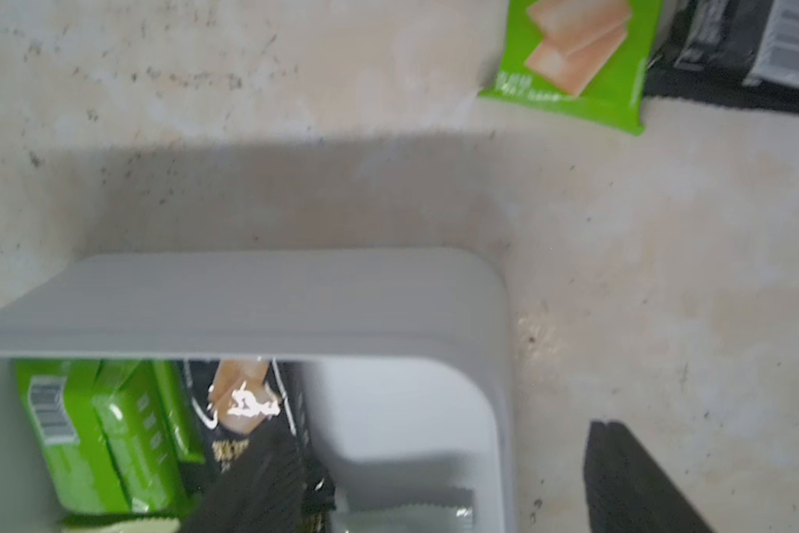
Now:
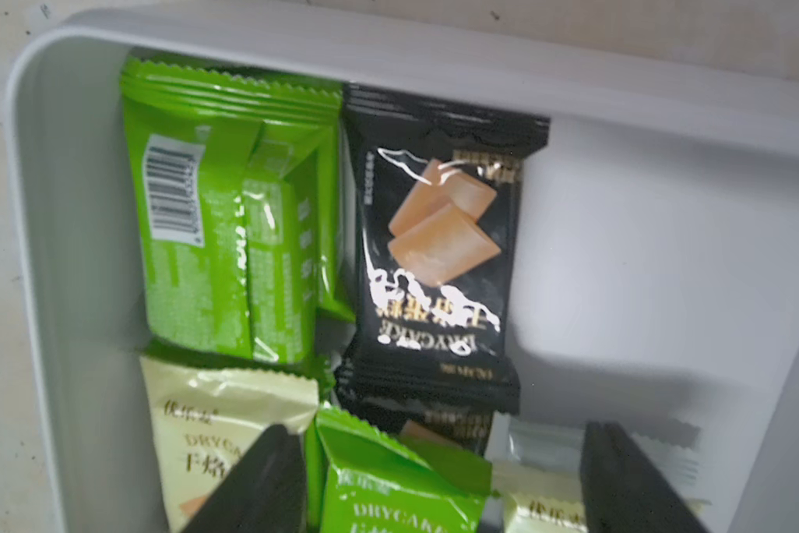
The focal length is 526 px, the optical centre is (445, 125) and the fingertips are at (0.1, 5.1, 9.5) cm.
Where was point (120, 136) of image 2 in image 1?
[12, 383]
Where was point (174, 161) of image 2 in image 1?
[47, 392]
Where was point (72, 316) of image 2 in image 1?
out of view
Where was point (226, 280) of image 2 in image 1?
[100, 462]
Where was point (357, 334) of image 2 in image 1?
[211, 475]
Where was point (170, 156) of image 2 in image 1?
[44, 389]
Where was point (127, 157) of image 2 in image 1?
[18, 395]
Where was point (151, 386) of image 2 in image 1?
out of view
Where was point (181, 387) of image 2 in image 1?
out of view
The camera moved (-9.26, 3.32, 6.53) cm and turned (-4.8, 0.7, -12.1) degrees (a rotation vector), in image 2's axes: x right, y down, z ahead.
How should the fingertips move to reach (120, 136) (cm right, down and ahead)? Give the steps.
Match in image 1: (12, 383)
Lens distortion: small
With the camera's turn undone = (12, 383) rotated by (4.8, -0.7, 12.1) degrees = (-25, 239)
Disparity in x = -25 − 120 = -145 px
Pixels from centre = -25 − 445 = -470 px
Depth = (focal length × move right − pixels from centre × move ahead) / disparity = (526 × (-9.26) − (-470) × 6.53) / (-145) = (-4870.76 − (-3069.1)) / (-145) = -1801.66 / (-145) = 12.4 cm
Right of the camera = (x − centre x) × depth / focal length = (120 − 445) × 12.4 / 526 = -7.7 cm
Down from the camera = (y − centre y) × depth / focal length = (136 − 125) × 12.4 / 526 = 0.3 cm
Offset = (right, down, depth) − fingertips = (-7.7, 0.3, 12.4) − (0.1, 5.1, 9.5) = (-7.8, -4.8, 2.9) cm
Is that point where the fingertips would close? no
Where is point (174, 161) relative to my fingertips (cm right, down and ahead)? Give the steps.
Match in image 1: (47, 392)
Lens distortion: small
With the camera's turn undone = (47, 392) rotated by (4.8, -0.7, 12.1) degrees = (8, 255)
Disparity in x = 8 − 174 = -166 px
Pixels from centre = 8 − 445 = -437 px
Depth = (focal length × move right − pixels from centre × move ahead) / disparity = (526 × (-9.26) − (-437) × 6.53) / (-166) = (-4870.76 − (-2853.61)) / (-166) = -2017.15 / (-166) = 12.2 cm
Right of the camera = (x − centre x) × depth / focal length = (174 − 445) × 12.2 / 526 = -6.3 cm
Down from the camera = (y − centre y) × depth / focal length = (161 − 125) × 12.2 / 526 = 0.8 cm
Offset = (right, down, depth) − fingertips = (-6.3, 0.8, 12.2) − (0.1, 5.1, 9.5) = (-6.4, -4.3, 2.7) cm
Is that point where the fingertips would close? no
